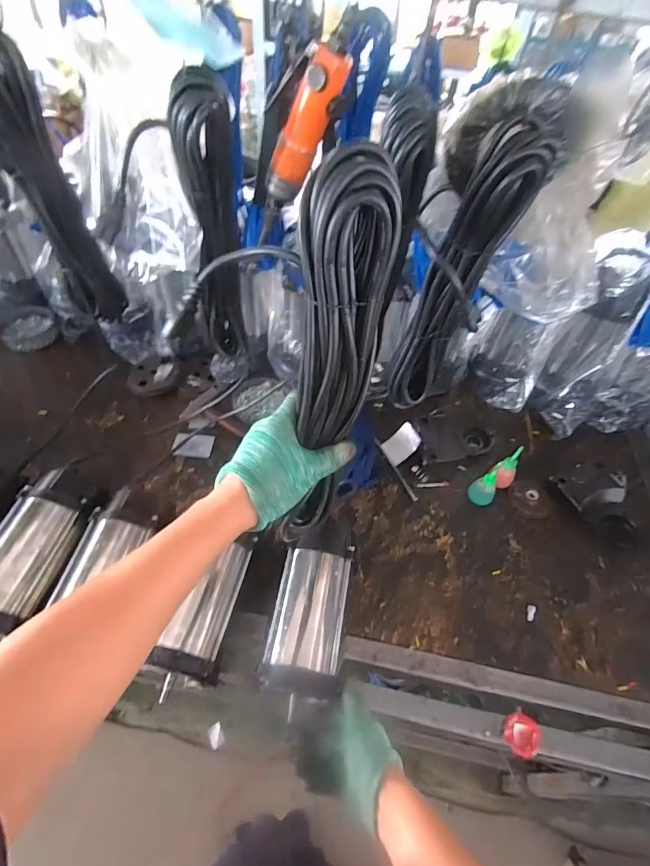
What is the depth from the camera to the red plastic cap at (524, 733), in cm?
62.5
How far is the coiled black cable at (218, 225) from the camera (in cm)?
52.5
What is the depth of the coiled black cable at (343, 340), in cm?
37.8
